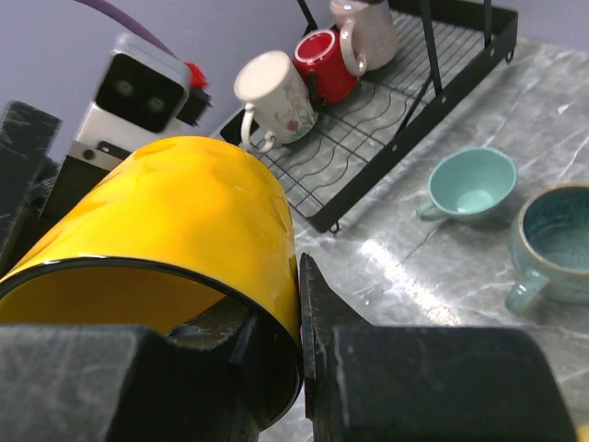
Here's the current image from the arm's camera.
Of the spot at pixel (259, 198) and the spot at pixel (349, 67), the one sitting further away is the spot at pixel (349, 67).
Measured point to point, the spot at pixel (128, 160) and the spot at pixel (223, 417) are 11.0 cm apart.
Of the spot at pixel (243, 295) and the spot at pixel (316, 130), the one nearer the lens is the spot at pixel (243, 295).
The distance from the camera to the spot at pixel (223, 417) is 5.4 cm.
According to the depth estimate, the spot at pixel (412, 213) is 48.9 cm from the camera.
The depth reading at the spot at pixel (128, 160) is 13.5 cm.
